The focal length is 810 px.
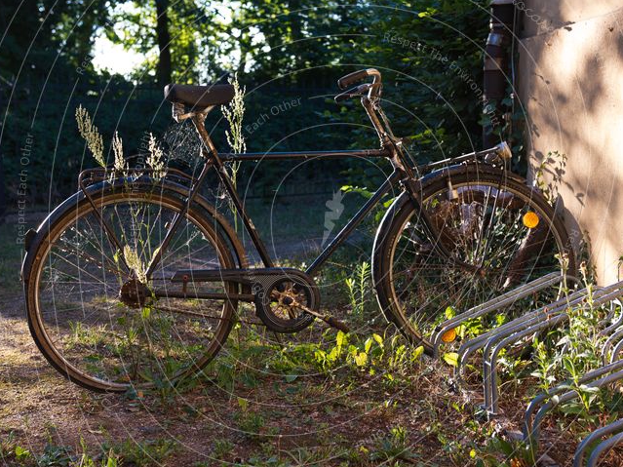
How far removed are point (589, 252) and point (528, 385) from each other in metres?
0.77

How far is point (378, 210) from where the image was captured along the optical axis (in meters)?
4.81

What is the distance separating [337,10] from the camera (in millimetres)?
8987

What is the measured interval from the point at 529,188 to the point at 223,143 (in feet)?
18.7

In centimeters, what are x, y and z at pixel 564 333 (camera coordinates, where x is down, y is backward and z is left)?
(42, -337, -107)

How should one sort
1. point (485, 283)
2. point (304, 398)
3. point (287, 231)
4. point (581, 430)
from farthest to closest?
point (287, 231)
point (485, 283)
point (304, 398)
point (581, 430)

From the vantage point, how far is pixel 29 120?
346 inches

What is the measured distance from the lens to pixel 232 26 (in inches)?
357

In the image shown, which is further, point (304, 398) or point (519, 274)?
point (519, 274)

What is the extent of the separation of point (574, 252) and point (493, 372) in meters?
1.13

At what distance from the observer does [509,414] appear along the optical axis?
3049mm

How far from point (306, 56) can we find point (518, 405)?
7060 mm

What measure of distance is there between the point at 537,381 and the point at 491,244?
94cm

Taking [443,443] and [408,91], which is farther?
[408,91]

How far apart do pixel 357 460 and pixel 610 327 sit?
43.1 inches

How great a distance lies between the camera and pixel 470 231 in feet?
12.4

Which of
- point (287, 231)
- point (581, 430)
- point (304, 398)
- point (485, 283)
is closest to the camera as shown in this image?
point (581, 430)

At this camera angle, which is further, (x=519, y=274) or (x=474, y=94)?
(x=474, y=94)

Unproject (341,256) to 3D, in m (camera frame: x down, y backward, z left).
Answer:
(0.16, -5.47, -0.21)

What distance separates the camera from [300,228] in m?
7.82

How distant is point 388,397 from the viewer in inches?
129

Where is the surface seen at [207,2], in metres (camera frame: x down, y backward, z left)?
(-3.01, -10.57, 1.36)

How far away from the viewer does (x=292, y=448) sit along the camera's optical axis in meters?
2.82
